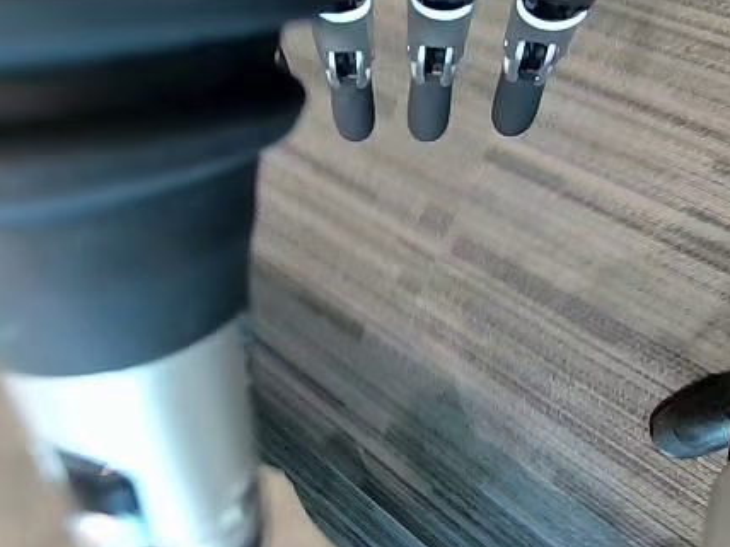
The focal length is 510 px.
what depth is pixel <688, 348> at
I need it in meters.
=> About 0.544 m.
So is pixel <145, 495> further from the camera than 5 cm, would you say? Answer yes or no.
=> Yes.
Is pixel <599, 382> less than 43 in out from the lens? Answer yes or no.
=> Yes.
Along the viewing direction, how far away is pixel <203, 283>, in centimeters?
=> About 7.8 cm.
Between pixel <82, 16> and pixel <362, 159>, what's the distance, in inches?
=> About 27.0 in.
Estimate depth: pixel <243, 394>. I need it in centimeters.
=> About 9.7 cm.
